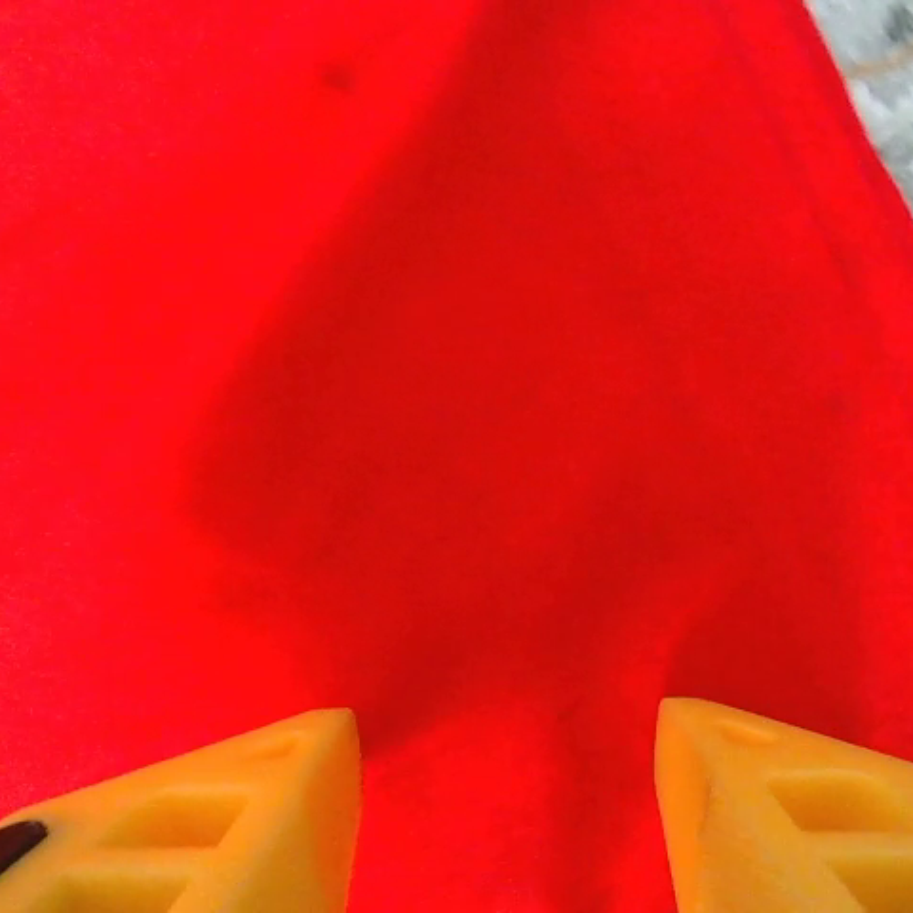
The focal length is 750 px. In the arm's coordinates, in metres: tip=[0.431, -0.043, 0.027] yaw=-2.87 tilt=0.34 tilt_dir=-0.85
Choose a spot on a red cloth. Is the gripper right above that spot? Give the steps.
Red cloth: pixel (482, 375)
Spot straight below the gripper: (514, 713)
Gap right in the picture: about -0.004 m
Gap up in the picture: about 0.046 m
Picture right, in the arm's axes = (cos(yaw), sin(yaw)) = (cos(-2.87), sin(-2.87)) = (-0.963, -0.268)
Picture up, in the arm's axes = (-sin(yaw), cos(yaw)) = (0.268, -0.963)
Move = gap right * picture right + gap up * picture up = -0.004 * (-0.963, -0.268) + 0.046 * (0.268, -0.963) = (0.016, -0.043) m
New position = tip + move = (0.431, -0.043) + (0.016, -0.043) = (0.447, -0.086) m
Length of the move = sqrt(0.016^2 + (-0.043)^2) = 0.046 m
Lined up (within 0.02 m)? 0.046 >= 0.02, so no
